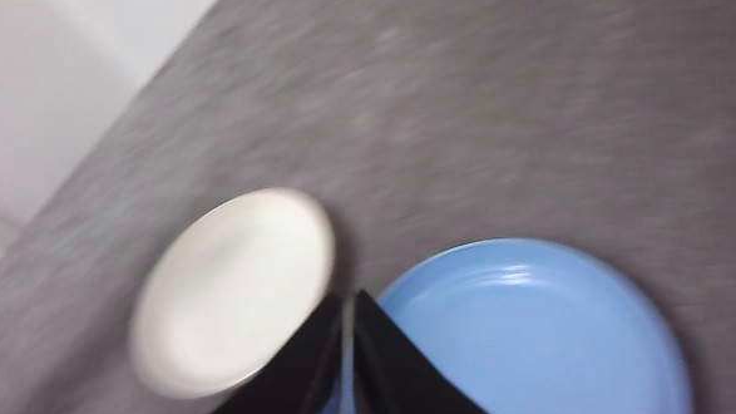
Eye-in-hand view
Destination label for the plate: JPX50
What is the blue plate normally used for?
It is normally used for serving or holding food.

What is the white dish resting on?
The white dish is resting on a grey surface.

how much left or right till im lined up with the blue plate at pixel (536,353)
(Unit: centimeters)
Looks like 12.0 centimetres right.

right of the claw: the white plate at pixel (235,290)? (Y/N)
N

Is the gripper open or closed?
Closed or nearly closed

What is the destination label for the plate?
The destination label for the plate is JPX50.

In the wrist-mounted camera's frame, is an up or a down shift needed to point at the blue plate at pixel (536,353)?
Down, as the camera sees it.

